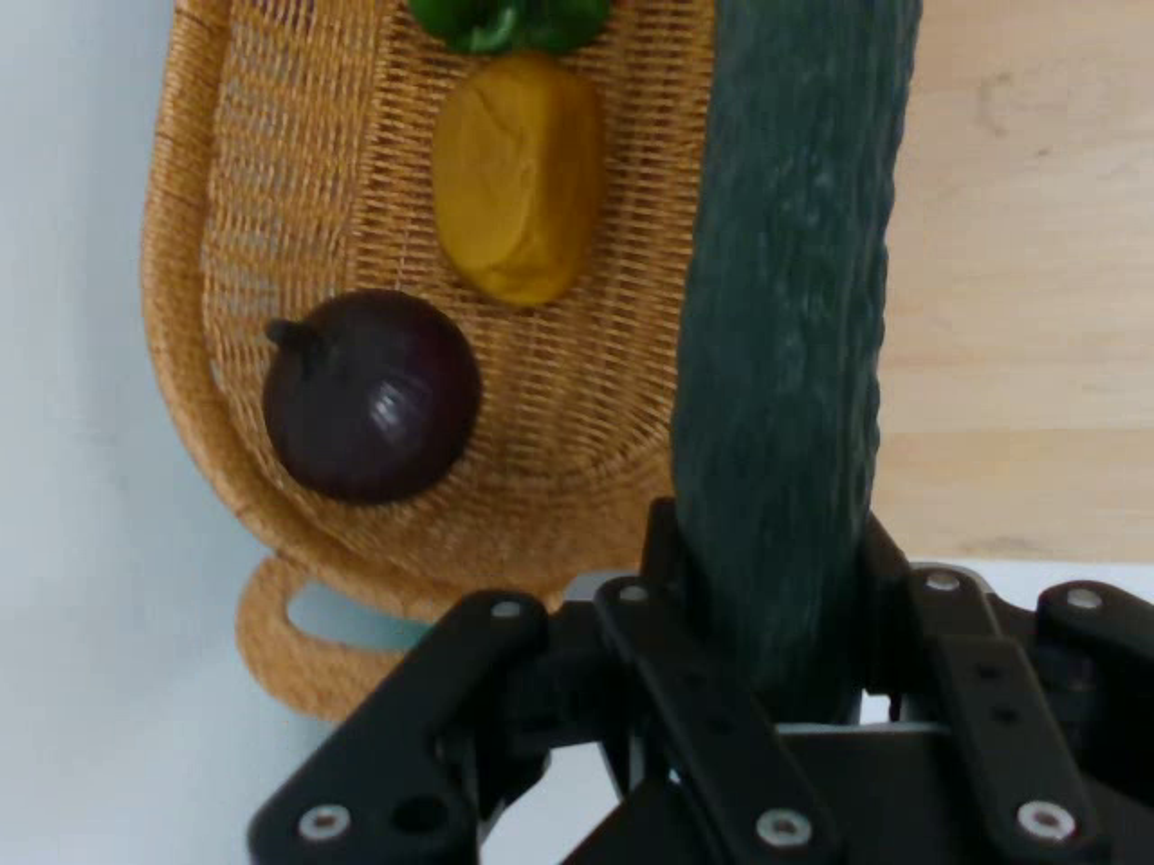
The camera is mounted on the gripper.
To pick up the purple onion, how wide is it across (inches)? approximately 3.0 inches
How far away does the basket sit from the point where this was shot (inches)? approximately 17.3 inches
Tell me: the yellow vegetable or the cucumber, which is nearer the camera? the cucumber
